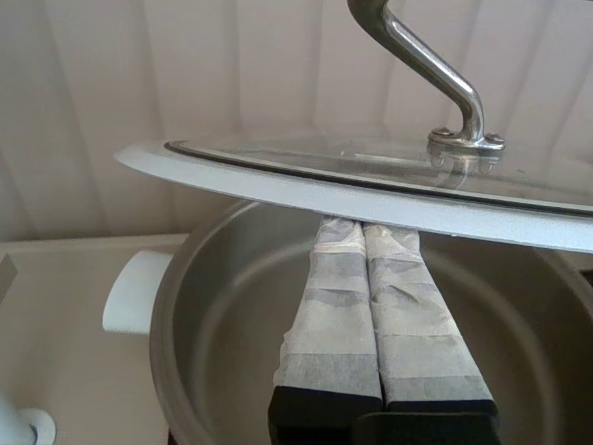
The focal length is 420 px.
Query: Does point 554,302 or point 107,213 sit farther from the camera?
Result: point 107,213
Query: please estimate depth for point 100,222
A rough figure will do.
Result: 19 in
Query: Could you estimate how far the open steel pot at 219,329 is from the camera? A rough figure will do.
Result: 14 in
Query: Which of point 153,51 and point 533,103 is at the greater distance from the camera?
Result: point 533,103
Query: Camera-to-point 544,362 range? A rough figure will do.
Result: 12 in
